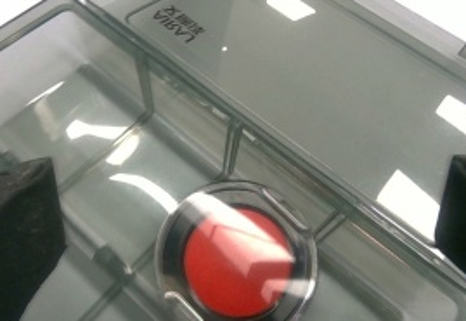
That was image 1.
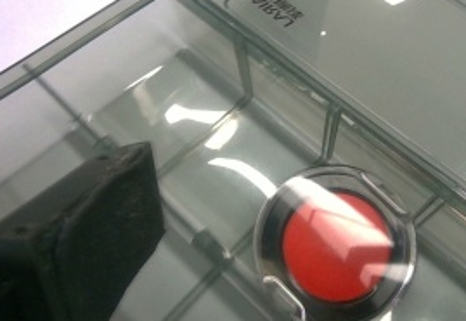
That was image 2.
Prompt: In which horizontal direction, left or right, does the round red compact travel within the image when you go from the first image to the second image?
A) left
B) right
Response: B

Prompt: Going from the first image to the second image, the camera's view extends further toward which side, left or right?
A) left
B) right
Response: A

